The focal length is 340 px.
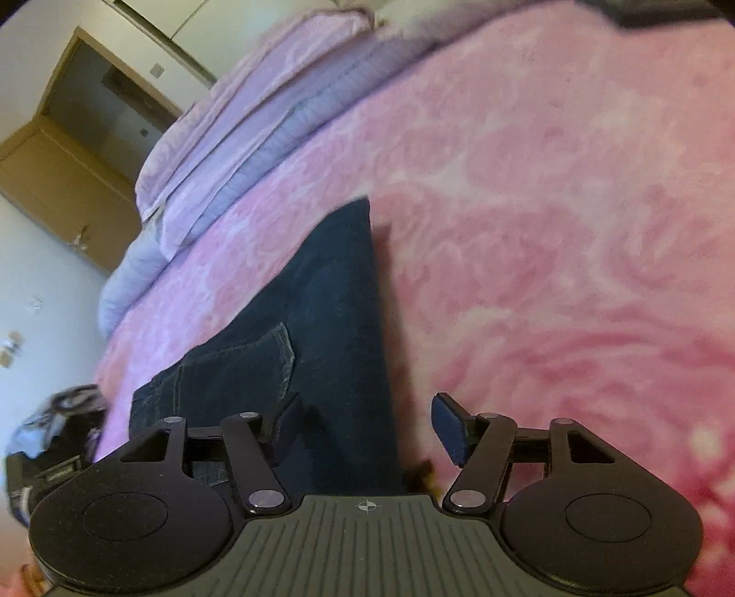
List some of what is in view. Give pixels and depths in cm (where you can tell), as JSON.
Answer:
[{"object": "jeans", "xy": [317, 331]}, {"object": "pink blanket", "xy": [551, 207], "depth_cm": 20.2}]

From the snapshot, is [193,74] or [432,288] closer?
[432,288]

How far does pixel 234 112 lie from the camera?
1.722 feet

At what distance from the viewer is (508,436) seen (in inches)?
3.13

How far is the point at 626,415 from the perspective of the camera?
0.356 ft

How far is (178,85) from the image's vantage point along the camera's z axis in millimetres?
1464

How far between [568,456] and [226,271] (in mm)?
546

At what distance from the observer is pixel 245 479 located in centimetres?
6.1

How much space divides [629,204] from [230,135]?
0.662 metres

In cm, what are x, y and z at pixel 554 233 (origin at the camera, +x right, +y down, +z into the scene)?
(11.8, -5.3, 19.0)

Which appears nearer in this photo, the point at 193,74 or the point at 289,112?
the point at 289,112

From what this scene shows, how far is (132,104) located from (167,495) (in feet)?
11.295

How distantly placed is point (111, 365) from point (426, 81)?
115.1cm

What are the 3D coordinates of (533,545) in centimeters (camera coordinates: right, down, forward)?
(2.7, 3.8, 4.1)

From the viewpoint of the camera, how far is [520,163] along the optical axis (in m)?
0.244

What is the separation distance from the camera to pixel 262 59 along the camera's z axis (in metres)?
0.456

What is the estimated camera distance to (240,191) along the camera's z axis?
640 mm

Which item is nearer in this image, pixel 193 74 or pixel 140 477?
pixel 140 477
